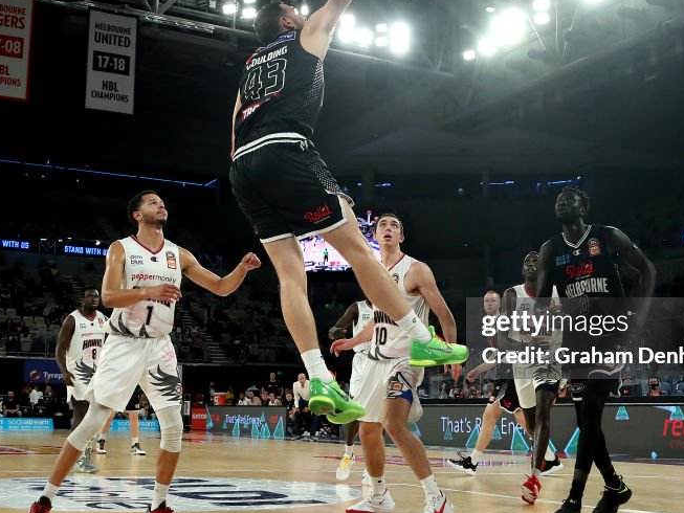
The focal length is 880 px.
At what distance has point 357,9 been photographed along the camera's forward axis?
19.5 meters

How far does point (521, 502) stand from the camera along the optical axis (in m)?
7.40

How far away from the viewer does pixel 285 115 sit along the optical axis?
433 centimetres

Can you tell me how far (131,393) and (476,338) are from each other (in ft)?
65.3

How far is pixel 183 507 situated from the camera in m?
6.57

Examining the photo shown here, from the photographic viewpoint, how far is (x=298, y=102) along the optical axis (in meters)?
4.36

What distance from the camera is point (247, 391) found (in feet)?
86.0

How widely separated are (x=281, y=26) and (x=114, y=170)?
3405 cm

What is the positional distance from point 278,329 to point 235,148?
29.5 meters

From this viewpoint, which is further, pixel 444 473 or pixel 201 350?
pixel 201 350

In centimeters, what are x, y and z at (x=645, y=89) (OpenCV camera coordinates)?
(827, -455, 2368)

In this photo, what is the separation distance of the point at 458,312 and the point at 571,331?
2200cm

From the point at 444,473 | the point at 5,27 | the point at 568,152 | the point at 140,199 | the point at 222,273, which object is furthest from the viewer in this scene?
the point at 222,273

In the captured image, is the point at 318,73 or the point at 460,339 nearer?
the point at 318,73

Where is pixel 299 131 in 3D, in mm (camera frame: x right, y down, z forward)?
(-212, -619, 4343)

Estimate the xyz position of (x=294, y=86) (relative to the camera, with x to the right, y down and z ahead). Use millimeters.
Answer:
(-235, -849, 4373)

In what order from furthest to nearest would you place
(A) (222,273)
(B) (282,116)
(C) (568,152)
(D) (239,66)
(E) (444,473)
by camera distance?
(A) (222,273) > (C) (568,152) > (D) (239,66) > (E) (444,473) > (B) (282,116)

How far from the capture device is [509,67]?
19.8 m

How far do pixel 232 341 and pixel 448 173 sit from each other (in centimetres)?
1016

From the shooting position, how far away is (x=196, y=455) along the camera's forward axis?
13.6 m

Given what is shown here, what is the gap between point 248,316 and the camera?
3412 centimetres

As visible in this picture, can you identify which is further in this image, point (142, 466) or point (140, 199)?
point (142, 466)

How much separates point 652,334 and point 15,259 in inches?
930
